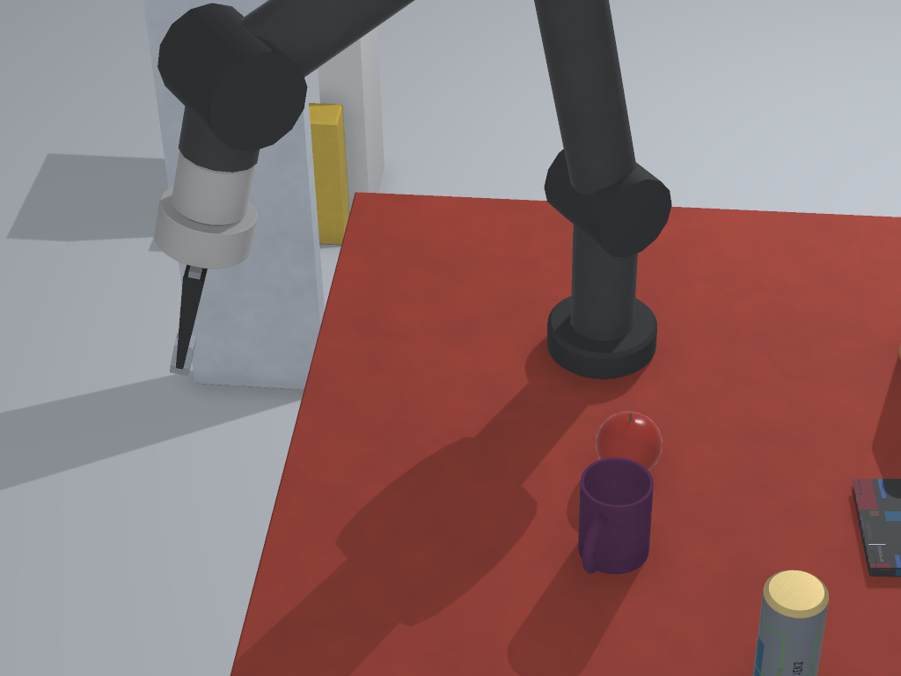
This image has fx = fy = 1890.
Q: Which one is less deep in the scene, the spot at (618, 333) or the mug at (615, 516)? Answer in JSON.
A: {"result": "mug at (615, 516)"}
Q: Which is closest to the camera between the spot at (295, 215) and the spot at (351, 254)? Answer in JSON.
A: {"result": "spot at (351, 254)"}
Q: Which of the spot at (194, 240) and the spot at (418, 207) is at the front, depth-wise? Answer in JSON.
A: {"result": "spot at (194, 240)"}
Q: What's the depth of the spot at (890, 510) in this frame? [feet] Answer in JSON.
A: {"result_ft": 6}
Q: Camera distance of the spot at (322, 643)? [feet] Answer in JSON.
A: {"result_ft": 6}
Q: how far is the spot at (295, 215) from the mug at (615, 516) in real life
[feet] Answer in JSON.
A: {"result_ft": 4}
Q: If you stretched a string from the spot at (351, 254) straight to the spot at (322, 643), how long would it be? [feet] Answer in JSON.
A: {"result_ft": 2}
